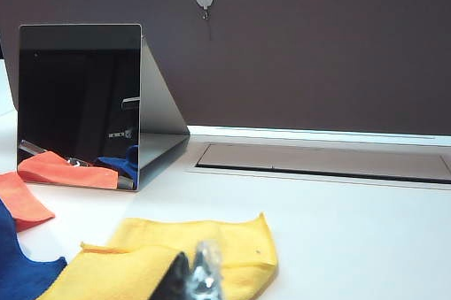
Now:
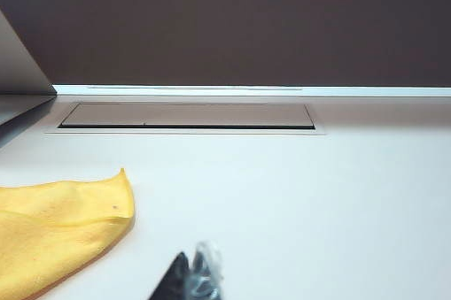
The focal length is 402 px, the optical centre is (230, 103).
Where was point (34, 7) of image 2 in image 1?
[177, 57]
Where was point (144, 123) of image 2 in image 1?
[273, 167]
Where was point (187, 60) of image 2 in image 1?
[313, 105]
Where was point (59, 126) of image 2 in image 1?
[196, 165]
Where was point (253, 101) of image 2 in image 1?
[382, 149]
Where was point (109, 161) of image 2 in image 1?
[245, 203]
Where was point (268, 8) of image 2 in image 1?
[401, 54]
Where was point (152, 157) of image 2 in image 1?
[286, 202]
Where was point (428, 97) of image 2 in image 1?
out of view
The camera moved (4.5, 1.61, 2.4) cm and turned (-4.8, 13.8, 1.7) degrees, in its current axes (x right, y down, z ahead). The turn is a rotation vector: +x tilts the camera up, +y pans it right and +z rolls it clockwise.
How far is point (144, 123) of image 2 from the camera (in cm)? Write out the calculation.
Same point in image 1: (273, 167)
Lens distortion: small
Corrected for the turn = (273, 167) rotated by (4.8, -13.8, -1.7) degrees = (177, 133)
Disparity in x = 177 - 144 = 33 px
Pixels from centre = 177 - 230 = -53 px
Depth = (focal length * move right - pixels from centre * move ahead) / disparity = (402 * 4.5 - (-53) * 2.4) / 33 = (1809 - (-127.2)) / 33 = 1936.2 / 33 = 58.7 cm
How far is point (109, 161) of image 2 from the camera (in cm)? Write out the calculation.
Same point in image 1: (245, 203)
Lens distortion: small
Corrected for the turn = (245, 203) rotated by (4.8, -13.8, -1.7) degrees = (150, 170)
Disparity in x = 150 - 109 = 41 px
Pixels from centre = 150 - 230 = -80 px
Depth = (focal length * move right - pixels from centre * move ahead) / disparity = (402 * 4.5 - (-80) * 2.4) / 41 = (1809 - (-192)) / 41 = 2001 / 41 = 48.8 cm
